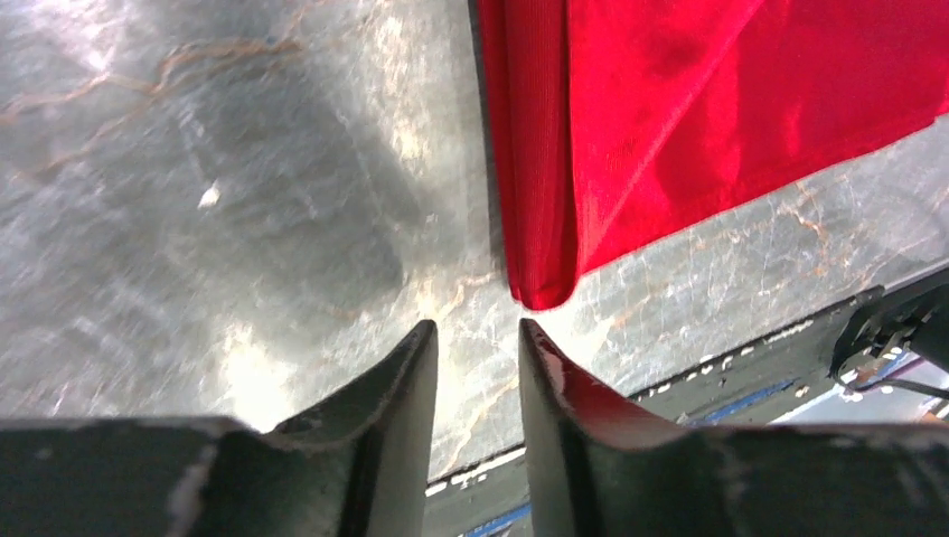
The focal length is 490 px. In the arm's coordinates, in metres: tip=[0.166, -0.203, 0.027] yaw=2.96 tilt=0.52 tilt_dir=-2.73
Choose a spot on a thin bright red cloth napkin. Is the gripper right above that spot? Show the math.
Thin bright red cloth napkin: pixel (674, 103)
Going straight down, the gripper lands at: (449, 293)
Gap right in the picture ≈ 0.075 m
Gap up in the picture ≈ 0.057 m
Picture right, in the arm's axes = (cos(yaw), sin(yaw)) = (cos(2.96), sin(2.96)) = (-0.984, 0.181)
Picture up, in the arm's axes = (-sin(yaw), cos(yaw)) = (-0.181, -0.984)
Move = gap right · picture right + gap up · picture up = 0.075 · (-0.984, 0.181) + 0.057 · (-0.181, -0.984) = (-0.084, -0.043) m
Target = tip + move = (0.166, -0.203) + (-0.084, -0.043) = (0.082, -0.246) m
Length of the move = √((-0.084)² + (-0.043)²) = 0.094 m
Lined up (within 0.02 m)? 0.094 ≥ 0.02, so no
